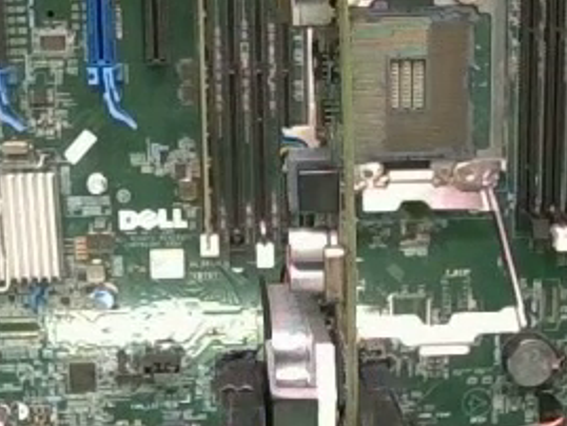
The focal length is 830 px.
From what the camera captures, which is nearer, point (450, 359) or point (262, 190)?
point (262, 190)

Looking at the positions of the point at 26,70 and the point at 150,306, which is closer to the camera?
the point at 26,70

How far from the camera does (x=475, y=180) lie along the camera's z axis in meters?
0.325

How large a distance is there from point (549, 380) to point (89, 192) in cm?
20.0

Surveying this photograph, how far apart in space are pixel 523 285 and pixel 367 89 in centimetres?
10.3

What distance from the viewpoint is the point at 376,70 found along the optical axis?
315 mm

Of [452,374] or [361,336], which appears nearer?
[361,336]

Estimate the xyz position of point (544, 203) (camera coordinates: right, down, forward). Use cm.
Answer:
(10.2, -0.4, 33.1)

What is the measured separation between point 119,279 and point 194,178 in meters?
0.050

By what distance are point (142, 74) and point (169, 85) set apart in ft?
0.036

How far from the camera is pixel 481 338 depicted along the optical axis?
0.322 meters

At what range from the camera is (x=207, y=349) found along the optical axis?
33.6cm

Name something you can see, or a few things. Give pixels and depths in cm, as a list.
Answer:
- motherboard [45,43]: 30.5 cm

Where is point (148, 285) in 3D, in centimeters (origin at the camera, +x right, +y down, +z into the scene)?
(-5.3, 2.8, 32.9)

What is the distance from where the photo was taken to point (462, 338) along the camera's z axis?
0.290m

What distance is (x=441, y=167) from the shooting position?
1.065 feet

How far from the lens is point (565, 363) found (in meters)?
0.346

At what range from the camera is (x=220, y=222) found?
322mm
